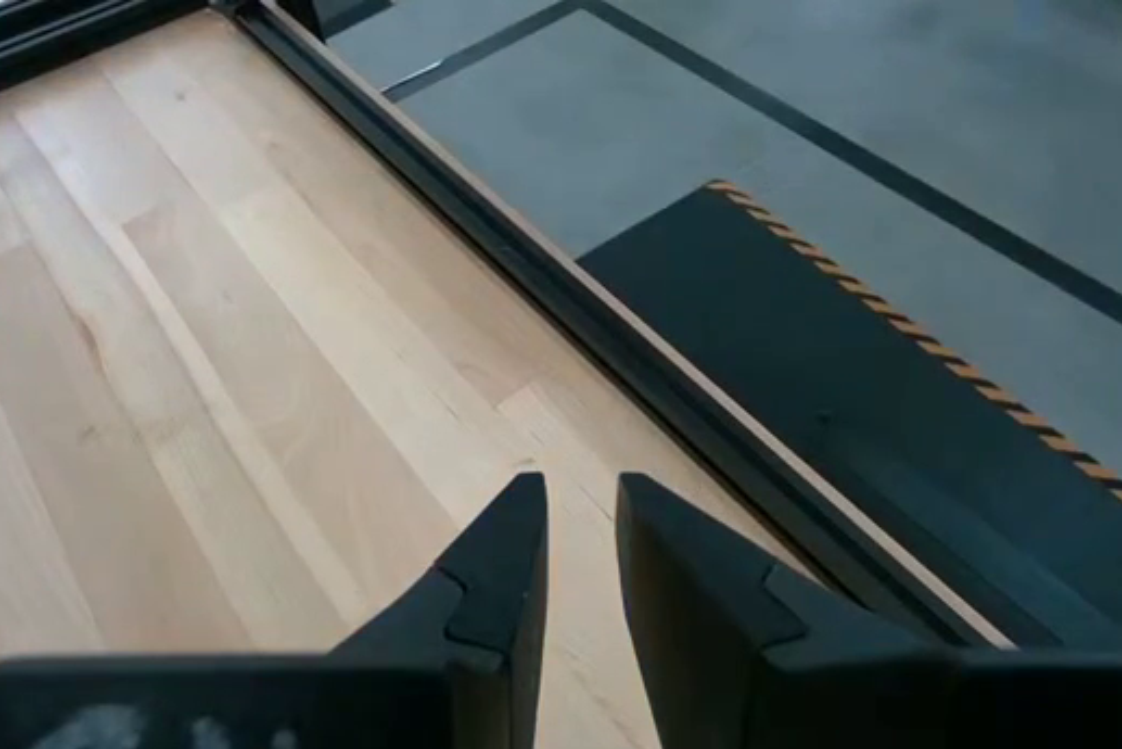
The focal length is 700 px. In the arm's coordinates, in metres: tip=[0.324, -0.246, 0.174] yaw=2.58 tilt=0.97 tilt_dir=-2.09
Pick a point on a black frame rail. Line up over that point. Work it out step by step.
Black frame rail: pixel (550, 283)
Going straight down, the gripper lands at: (586, 722)
Gap right in the image ≈ -0.009 m
Gap up in the image ≈ 0.201 m
Image right, in the arm's axes = (cos(yaw), sin(yaw)) = (cos(2.58), sin(2.58)) = (-0.846, 0.533)
Image up, in the arm's axes = (-sin(yaw), cos(yaw)) = (-0.533, -0.846)
Move = gap right * image right + gap up * image up = -0.009 * (-0.846, 0.533) + 0.201 * (-0.533, -0.846) = (-0.100, -0.175) m
New position = tip + move = (0.324, -0.246) + (-0.100, -0.175) = (0.224, -0.421) m
Length of the move = sqrt((-0.100)^2 + (-0.175)^2) = 0.202 m
Lined up to begin with (within 0.02 m)? 0.202 >= 0.02, so no
